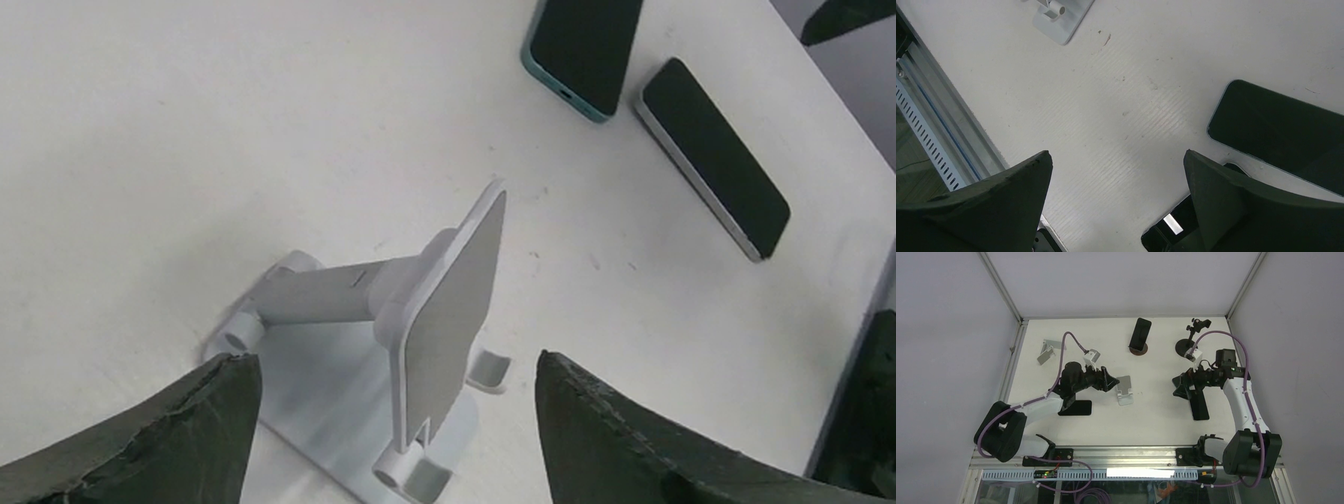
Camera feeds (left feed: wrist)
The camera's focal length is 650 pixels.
the pale-edged phone seen at x=712, y=154 left-right relation to gripper:
right
left or right from the jaws to the teal-edged phone seen at x=586, y=22:
right
forward reach from the gripper tips to the pale-edged phone seen at x=712, y=154 (inches):
10.5
approach-axis distance from the gripper tips to the teal-edged phone seen at x=586, y=22 (inches):
12.4
